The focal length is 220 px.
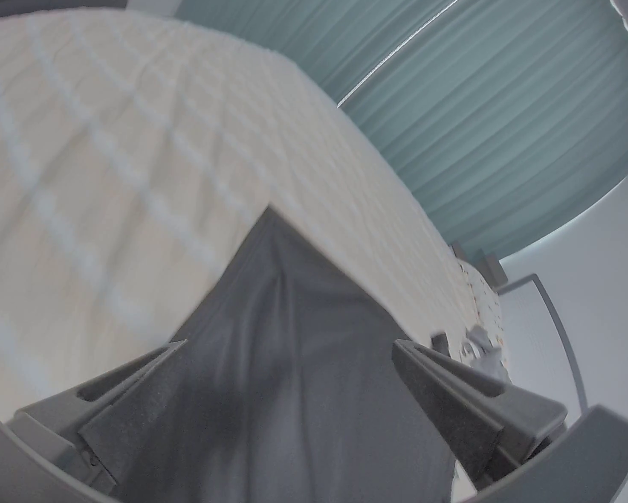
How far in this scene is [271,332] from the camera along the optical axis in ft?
0.59

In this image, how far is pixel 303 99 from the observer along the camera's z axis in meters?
0.65

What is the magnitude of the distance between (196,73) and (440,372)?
1.598ft

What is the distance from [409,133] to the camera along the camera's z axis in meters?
1.24

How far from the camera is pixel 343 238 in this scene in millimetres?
360

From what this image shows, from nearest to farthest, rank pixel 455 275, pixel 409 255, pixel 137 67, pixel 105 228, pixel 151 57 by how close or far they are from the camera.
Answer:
1. pixel 105 228
2. pixel 137 67
3. pixel 151 57
4. pixel 409 255
5. pixel 455 275

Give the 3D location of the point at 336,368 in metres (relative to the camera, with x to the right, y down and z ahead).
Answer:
(0.025, 0.121, 0.218)

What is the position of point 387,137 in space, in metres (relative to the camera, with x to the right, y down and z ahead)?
(0.483, -0.717, 1.296)

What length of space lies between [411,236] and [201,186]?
65.9 centimetres

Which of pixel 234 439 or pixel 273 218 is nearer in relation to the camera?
pixel 234 439

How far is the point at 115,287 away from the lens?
4.44 inches

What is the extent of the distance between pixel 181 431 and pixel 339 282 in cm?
22.9

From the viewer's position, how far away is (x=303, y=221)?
0.30 metres

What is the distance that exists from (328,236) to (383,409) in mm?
245

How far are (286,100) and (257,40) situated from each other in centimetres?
114.7

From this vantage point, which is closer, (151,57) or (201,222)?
(201,222)

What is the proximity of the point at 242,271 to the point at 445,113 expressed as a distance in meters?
1.52

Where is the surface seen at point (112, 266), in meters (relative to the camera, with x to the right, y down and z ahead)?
(-0.136, 0.012, 0.116)

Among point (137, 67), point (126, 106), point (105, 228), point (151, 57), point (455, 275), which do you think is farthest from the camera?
point (455, 275)

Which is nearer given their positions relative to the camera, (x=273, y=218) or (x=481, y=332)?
(x=273, y=218)

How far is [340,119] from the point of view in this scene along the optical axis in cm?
88.5

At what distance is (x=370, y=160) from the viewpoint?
83.9cm

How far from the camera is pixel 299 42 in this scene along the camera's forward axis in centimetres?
103.2
